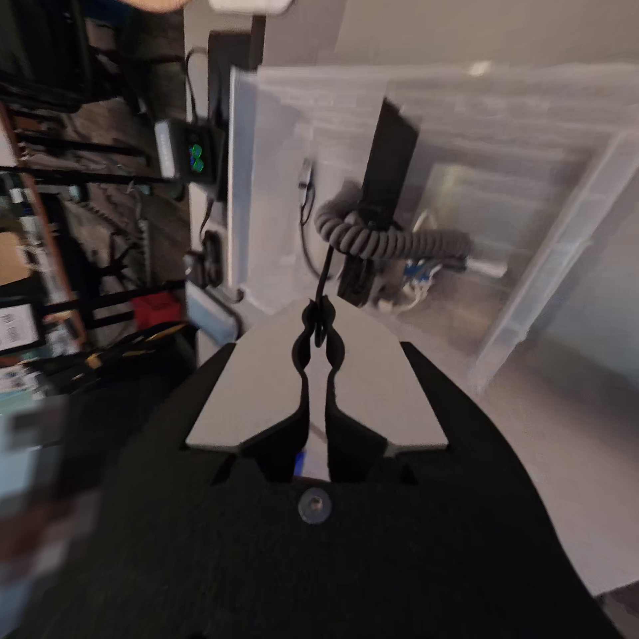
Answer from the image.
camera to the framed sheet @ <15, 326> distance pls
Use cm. 63.6
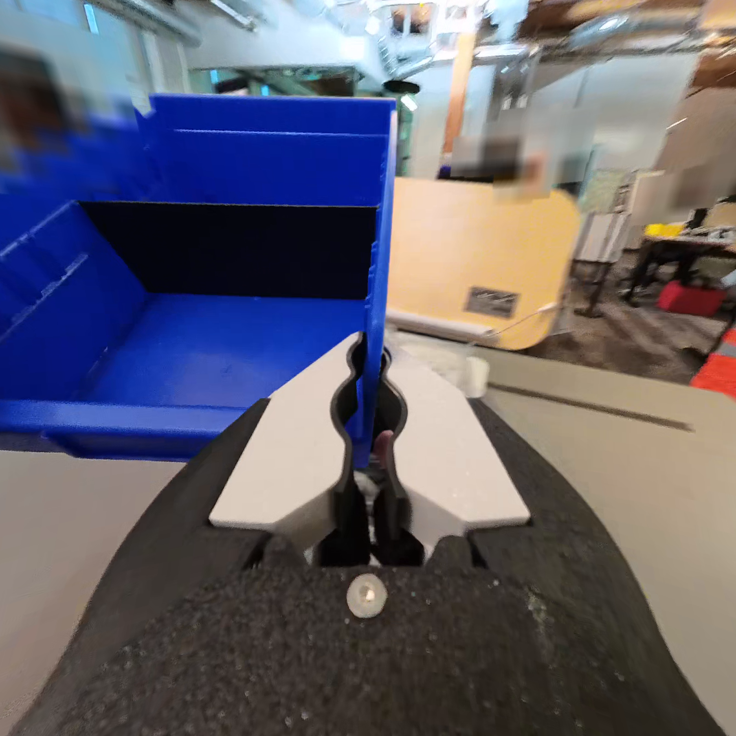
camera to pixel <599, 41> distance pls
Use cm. 411.7
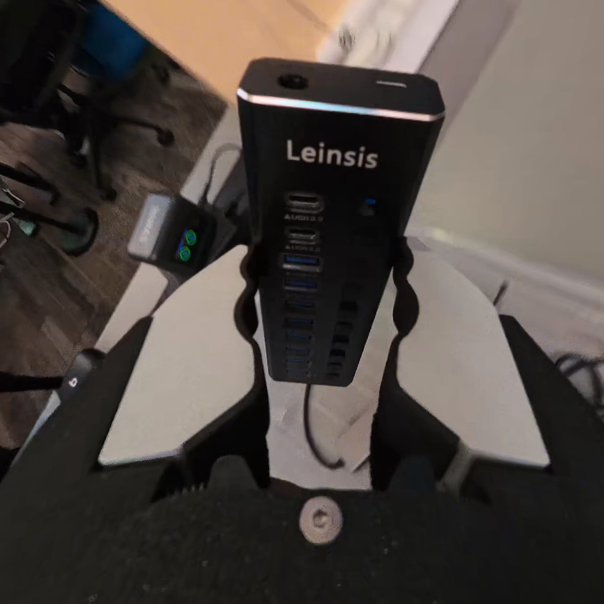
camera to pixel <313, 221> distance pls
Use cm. 10.8
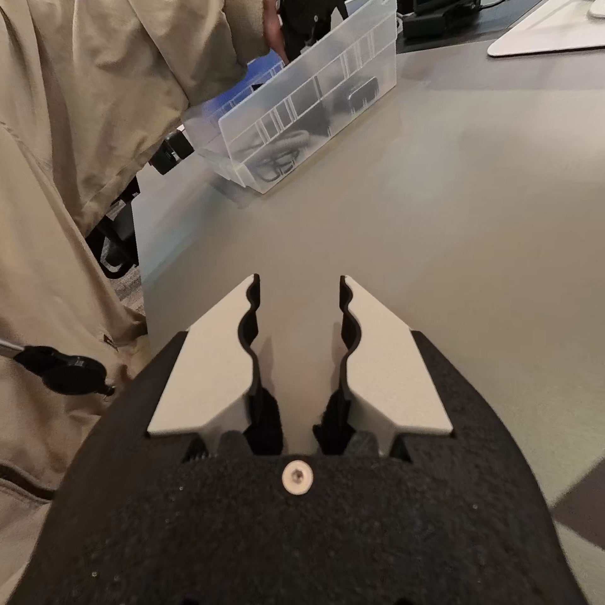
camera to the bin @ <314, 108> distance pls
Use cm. 33.2
